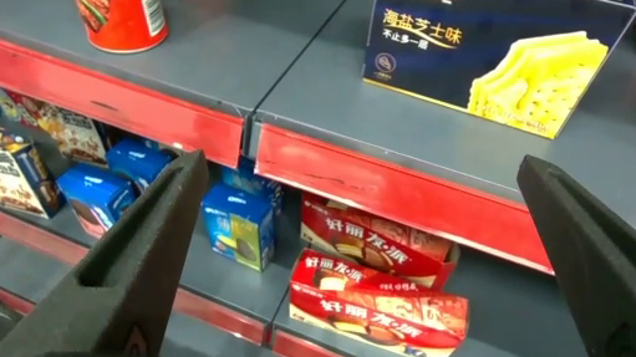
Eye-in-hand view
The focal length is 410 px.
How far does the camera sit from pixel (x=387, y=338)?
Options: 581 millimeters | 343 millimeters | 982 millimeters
581 millimeters
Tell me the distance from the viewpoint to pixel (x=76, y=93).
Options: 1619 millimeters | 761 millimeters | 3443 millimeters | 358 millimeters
358 millimeters
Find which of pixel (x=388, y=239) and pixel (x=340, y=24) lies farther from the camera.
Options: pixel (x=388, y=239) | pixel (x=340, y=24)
pixel (x=388, y=239)
